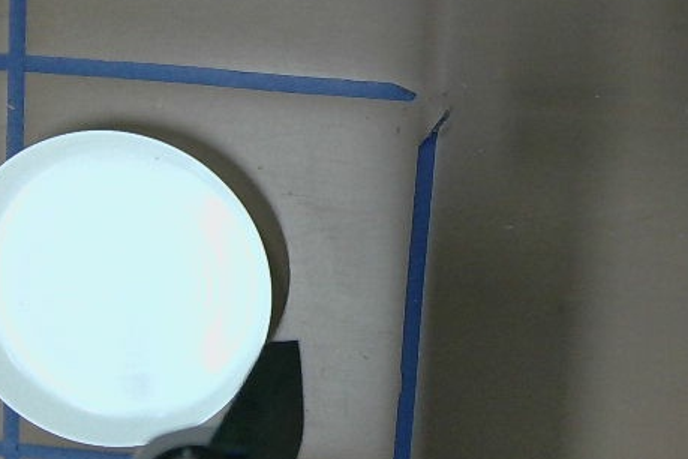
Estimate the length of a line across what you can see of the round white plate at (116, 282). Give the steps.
Actual size ≈ 18.3 cm
Edge pixels: (114, 132), (114, 444)
Apparent size = 444 − 132 = 312 px
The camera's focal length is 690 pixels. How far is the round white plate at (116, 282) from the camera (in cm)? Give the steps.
Distance from the camera = focal length × actual size / apparent size = 690 × 18.3 / 312 = 40.5 cm
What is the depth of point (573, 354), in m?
0.41
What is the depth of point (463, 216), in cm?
39.9
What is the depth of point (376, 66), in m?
0.39
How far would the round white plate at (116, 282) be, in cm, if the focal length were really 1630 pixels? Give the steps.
Distance from the camera = focal length × actual size / apparent size = 1630 × 18.3 / 312 = 95.6 cm
